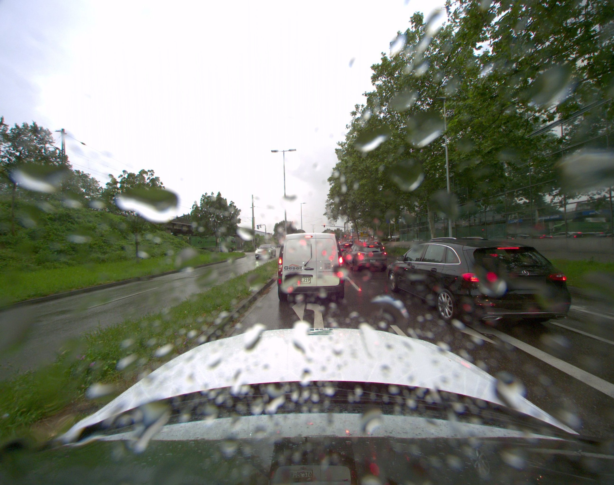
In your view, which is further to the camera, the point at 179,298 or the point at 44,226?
the point at 44,226

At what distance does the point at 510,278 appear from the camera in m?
3.68

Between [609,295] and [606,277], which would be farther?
[606,277]

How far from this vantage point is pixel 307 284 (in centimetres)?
566

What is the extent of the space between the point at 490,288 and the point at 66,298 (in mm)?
13354

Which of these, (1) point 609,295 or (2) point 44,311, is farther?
(2) point 44,311

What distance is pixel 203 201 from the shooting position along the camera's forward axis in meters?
31.5

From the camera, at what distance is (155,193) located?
18.5 m

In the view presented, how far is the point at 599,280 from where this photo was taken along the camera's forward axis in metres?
6.97

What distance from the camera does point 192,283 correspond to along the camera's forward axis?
10113 mm

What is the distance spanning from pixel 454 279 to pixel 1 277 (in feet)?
60.8

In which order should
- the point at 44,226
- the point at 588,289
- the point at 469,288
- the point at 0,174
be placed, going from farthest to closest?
the point at 44,226
the point at 0,174
the point at 588,289
the point at 469,288

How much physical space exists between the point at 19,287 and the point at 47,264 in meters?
7.41

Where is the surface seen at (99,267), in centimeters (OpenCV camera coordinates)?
(-1400, 175, 1519)

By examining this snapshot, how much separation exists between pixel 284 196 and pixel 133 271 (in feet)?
42.0

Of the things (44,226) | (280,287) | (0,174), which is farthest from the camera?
(44,226)

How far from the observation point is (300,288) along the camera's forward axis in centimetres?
562

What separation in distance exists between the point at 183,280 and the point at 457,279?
37.5ft

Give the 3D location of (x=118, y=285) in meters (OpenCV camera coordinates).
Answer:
(-9.50, 2.14, 11.29)

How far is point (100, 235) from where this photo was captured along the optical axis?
21660mm

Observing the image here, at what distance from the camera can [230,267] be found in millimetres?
17193

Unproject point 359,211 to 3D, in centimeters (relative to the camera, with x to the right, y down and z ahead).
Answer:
(752, -458, 3560)

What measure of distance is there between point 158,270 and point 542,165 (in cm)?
1969
